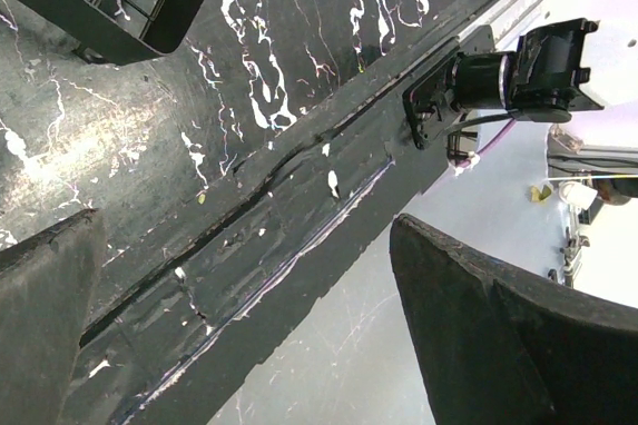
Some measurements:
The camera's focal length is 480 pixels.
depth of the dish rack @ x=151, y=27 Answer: I'd estimate 0.269 meters.
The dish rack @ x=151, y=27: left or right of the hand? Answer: The answer is left.
